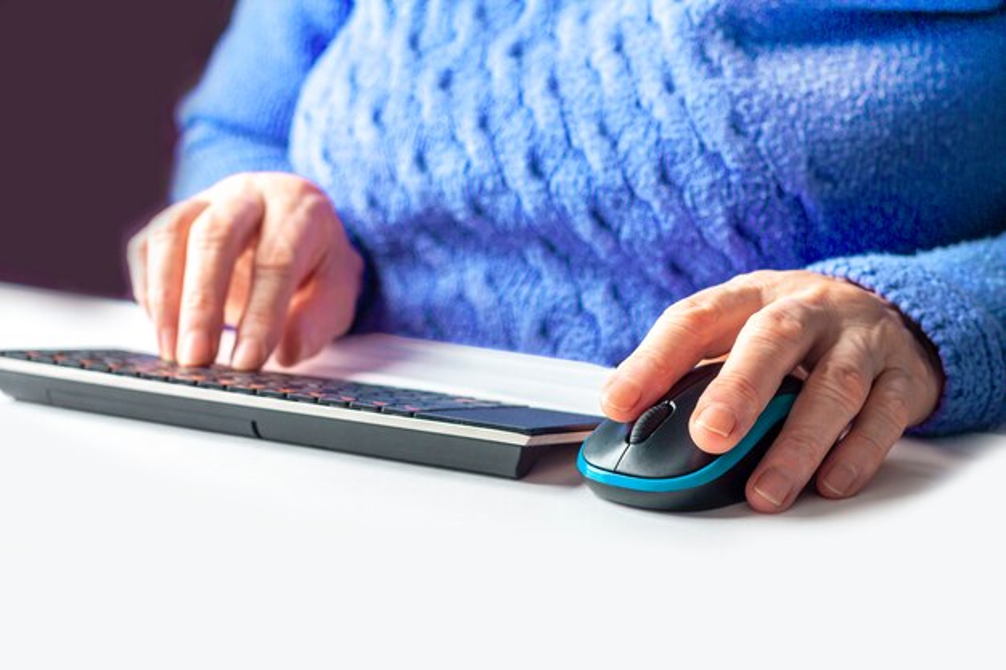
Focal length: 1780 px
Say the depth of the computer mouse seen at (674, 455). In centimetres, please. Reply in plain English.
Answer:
59.5 cm from the camera.
